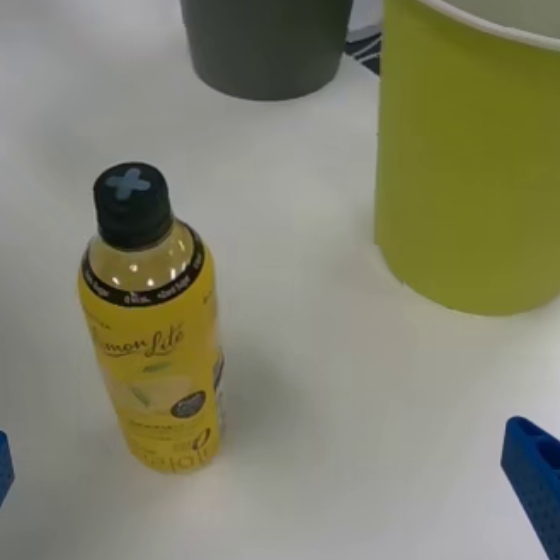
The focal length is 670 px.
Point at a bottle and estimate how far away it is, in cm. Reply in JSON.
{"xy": [152, 322], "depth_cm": 29.0}
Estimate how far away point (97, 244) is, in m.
0.29
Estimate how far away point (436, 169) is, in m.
0.40
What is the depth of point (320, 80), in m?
0.67
